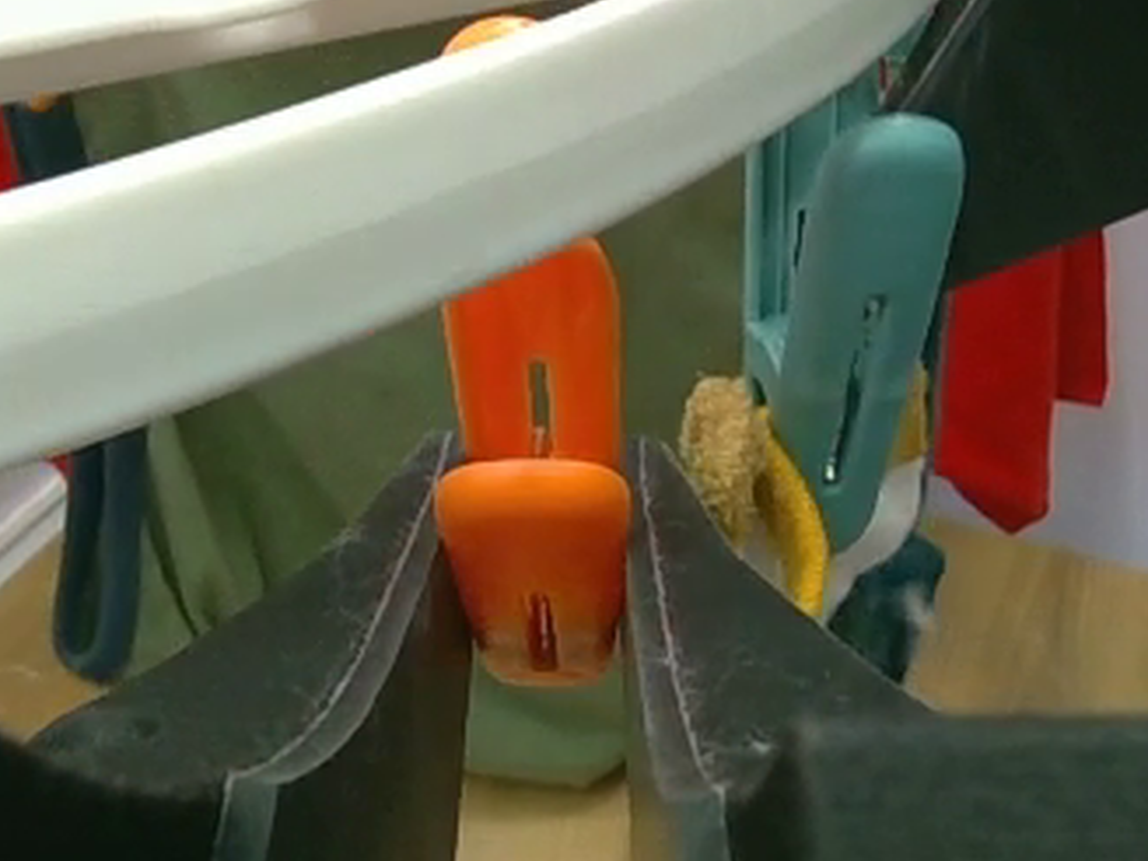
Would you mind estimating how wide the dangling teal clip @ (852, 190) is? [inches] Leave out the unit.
0.9
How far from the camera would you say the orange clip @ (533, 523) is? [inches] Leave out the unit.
4.6
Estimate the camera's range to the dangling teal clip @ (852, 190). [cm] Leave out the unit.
13.6
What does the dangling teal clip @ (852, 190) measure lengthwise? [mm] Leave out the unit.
44
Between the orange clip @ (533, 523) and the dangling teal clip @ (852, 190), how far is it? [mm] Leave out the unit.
46
